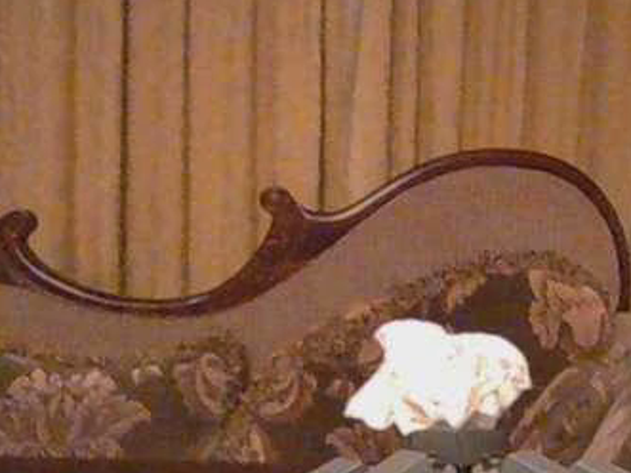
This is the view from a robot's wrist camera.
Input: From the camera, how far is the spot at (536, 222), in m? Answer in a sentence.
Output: It's 1.58 m away.
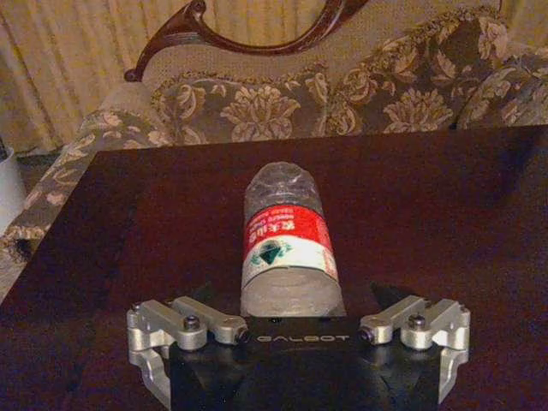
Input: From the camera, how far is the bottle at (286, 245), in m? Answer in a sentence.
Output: It's 0.22 m away.
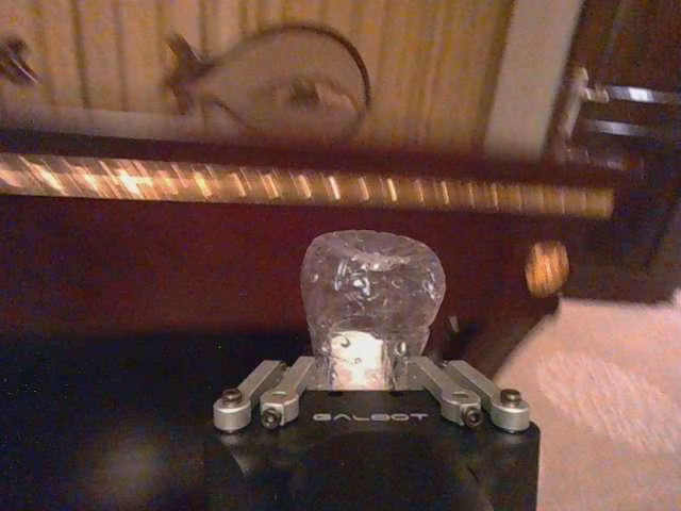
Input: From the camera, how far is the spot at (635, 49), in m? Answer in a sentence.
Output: It's 1.50 m away.
